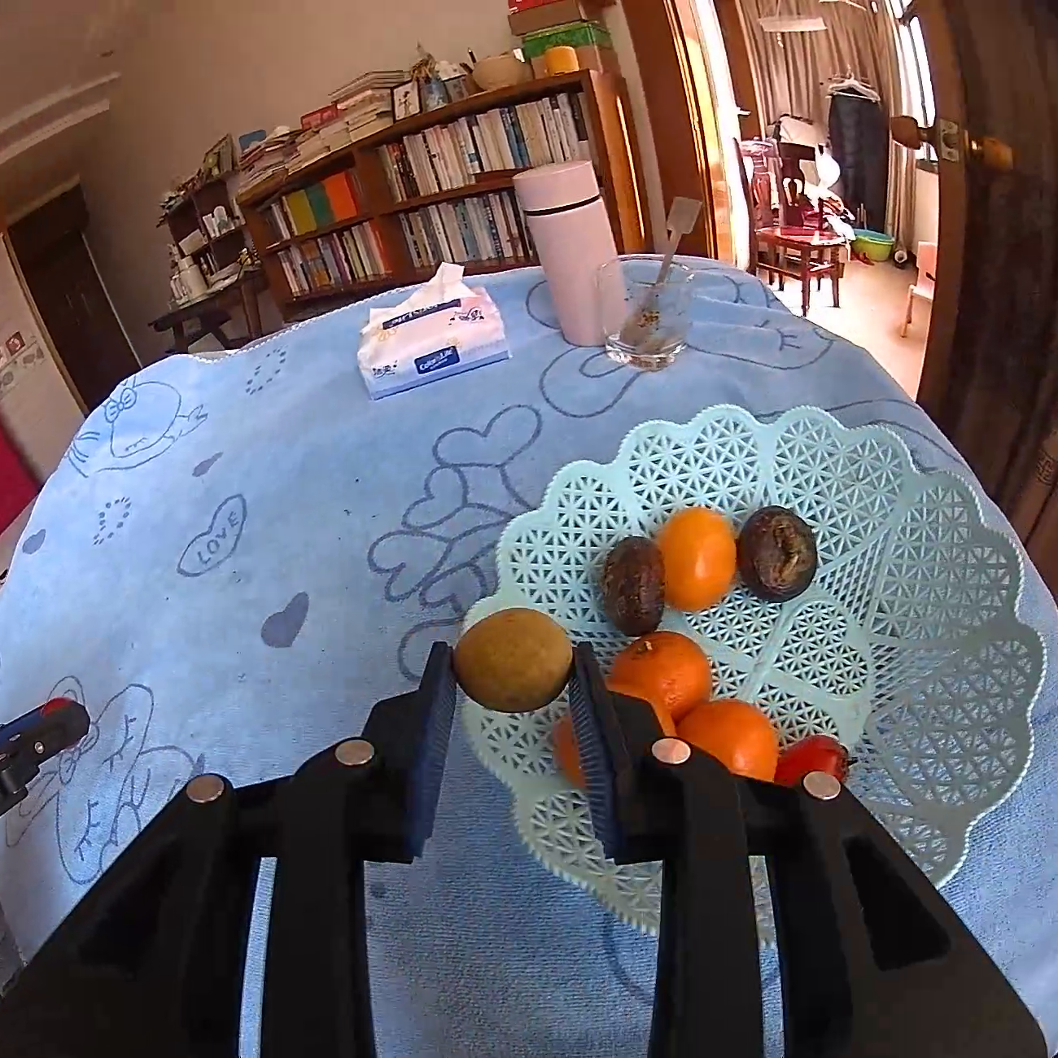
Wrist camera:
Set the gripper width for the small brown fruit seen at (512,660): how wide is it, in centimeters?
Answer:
about 2.8 cm
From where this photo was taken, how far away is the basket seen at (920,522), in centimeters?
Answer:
about 16.1 cm
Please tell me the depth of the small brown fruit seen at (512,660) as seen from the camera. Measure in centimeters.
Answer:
about 11.3 cm
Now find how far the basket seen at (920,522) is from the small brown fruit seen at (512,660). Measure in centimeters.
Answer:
about 18.5 cm
